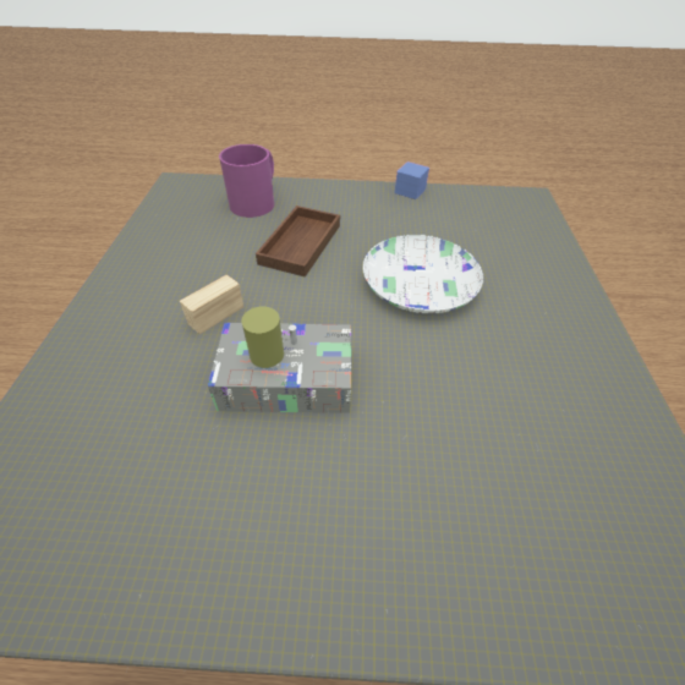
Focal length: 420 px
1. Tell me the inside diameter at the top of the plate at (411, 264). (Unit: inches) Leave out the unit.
7.1
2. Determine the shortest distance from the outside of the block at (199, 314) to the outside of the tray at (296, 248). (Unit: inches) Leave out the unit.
3.4
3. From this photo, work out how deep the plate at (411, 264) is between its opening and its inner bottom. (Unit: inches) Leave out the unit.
0.9
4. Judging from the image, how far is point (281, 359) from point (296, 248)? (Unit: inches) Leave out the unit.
11.3
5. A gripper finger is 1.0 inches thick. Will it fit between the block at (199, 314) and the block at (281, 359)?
Yes.
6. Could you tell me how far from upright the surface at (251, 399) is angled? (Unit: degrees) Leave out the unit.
0
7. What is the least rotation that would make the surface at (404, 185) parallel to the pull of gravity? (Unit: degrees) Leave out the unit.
0
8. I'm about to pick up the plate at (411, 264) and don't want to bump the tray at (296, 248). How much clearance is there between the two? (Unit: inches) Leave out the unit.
3.2
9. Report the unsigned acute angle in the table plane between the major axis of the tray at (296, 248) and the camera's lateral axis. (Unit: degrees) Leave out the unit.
70
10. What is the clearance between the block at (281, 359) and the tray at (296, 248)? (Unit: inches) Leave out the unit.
6.0
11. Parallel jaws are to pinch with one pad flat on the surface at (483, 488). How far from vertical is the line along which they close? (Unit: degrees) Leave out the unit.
0
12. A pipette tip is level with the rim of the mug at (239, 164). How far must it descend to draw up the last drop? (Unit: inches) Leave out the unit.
3.7
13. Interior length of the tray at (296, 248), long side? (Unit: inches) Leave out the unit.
5.8
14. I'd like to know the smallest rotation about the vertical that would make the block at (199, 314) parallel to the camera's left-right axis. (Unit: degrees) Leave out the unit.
47
